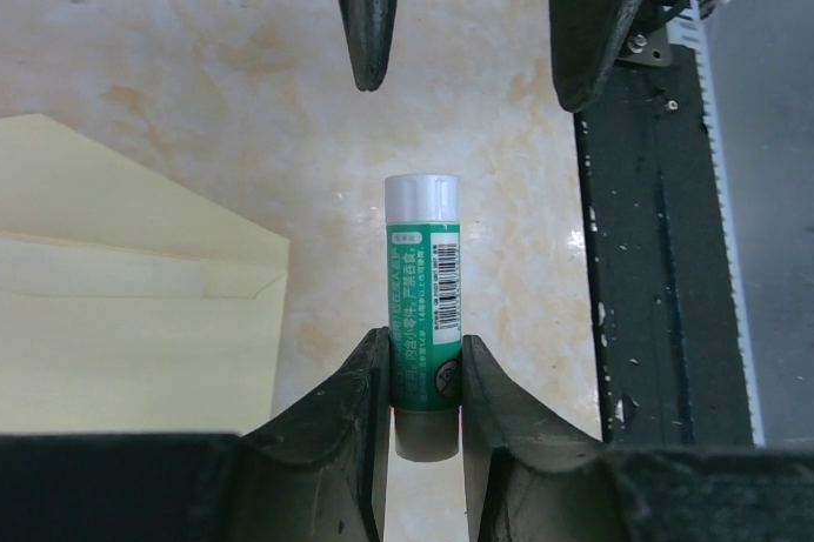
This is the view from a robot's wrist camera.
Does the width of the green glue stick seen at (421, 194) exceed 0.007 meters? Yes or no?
Yes.
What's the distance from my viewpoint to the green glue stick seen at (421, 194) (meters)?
0.124 meters.
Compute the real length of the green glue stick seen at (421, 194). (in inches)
2.9 inches.
